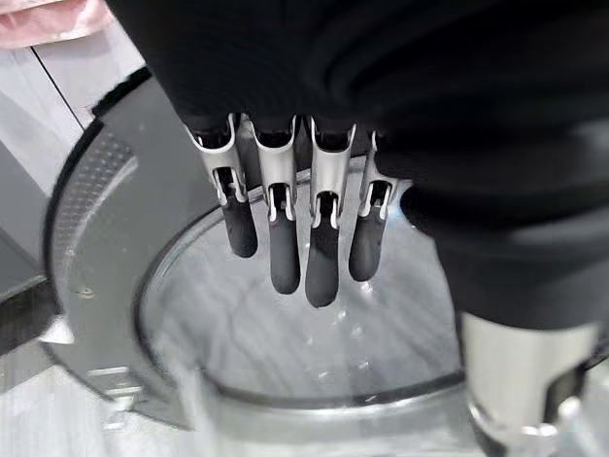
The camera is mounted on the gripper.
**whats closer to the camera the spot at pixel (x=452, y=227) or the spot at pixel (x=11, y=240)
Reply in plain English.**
Of the spot at pixel (x=452, y=227) and the spot at pixel (x=11, y=240), nearest the camera position is the spot at pixel (x=452, y=227).

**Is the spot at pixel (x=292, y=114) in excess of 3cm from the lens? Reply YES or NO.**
YES

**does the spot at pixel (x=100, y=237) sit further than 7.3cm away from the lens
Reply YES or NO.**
YES

